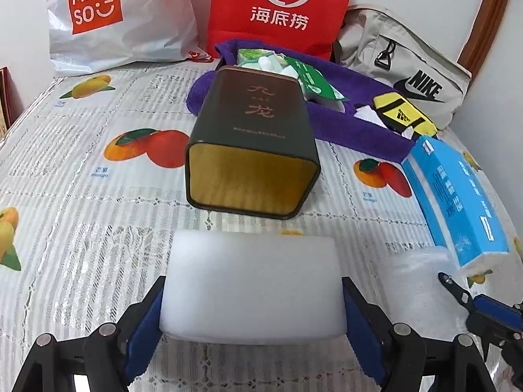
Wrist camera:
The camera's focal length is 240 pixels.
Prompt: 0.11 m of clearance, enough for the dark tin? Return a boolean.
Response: true

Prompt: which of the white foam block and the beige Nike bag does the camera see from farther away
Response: the beige Nike bag

